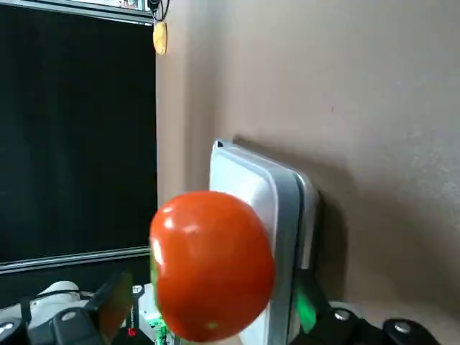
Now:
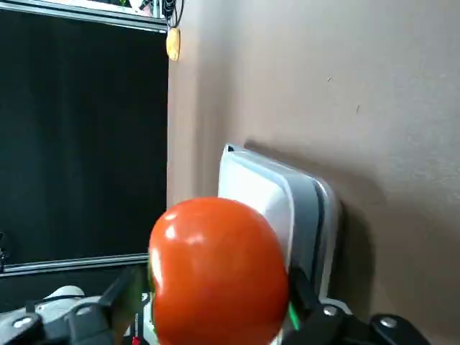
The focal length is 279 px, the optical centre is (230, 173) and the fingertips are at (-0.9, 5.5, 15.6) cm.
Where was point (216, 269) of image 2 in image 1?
[210, 255]
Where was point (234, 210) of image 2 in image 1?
[224, 202]
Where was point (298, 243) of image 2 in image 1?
[282, 230]
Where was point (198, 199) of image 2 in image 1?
[191, 193]
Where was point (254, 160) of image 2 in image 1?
[242, 155]
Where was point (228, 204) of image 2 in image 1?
[218, 197]
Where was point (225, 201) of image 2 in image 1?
[216, 194]
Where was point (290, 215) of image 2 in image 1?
[275, 205]
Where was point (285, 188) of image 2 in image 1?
[270, 181]
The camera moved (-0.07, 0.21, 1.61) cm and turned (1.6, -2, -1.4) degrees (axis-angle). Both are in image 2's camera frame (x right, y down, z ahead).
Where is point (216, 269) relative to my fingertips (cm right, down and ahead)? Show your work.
Same point in image 1: (210, 255)
Lens distortion: small
Corrected for the turn = (210, 255) rotated by (-1.6, 2, 1.4) degrees = (218, 263)
Shift in y = 263 - 269 = -6 px, too small to triangulate
Estimated depth ~ 11.5 cm
Right of the camera = (x - centre x) * depth / focal length = (216 - 230) * 11.5 / 279 = -0.6 cm
Down from the camera = (y - centre y) * depth / focal length = (269 - 173) * 11.5 / 279 = 4.0 cm
From the fingertips = (right, down, depth) - fingertips = (-0.6, 4.0, 11.5) - (-0.9, 5.5, 15.6) = (0.3, -1.5, -4.1) cm
Would the fingertips close on that exact spot? no
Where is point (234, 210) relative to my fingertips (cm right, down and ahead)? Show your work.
Same point in image 1: (224, 202)
Lens distortion: small
Corrected for the turn = (224, 202) rotated by (-1.6, 2, 1.4) degrees = (233, 210)
Shift in x = 233 - 234 = -1 px, too small to triangulate
Estimated depth ~ 13.6 cm
Right of the camera = (x - centre x) * depth / focal length = (234 - 230) * 13.6 / 279 = 0.2 cm
Down from the camera = (y - centre y) * depth / focal length = (210 - 173) * 13.6 / 279 = 1.8 cm
From the fingertips = (right, down, depth) - fingertips = (0.2, 1.8, 13.6) - (-0.9, 5.5, 15.6) = (1.1, -3.7, -2.0) cm
Would the fingertips close on that exact spot? no
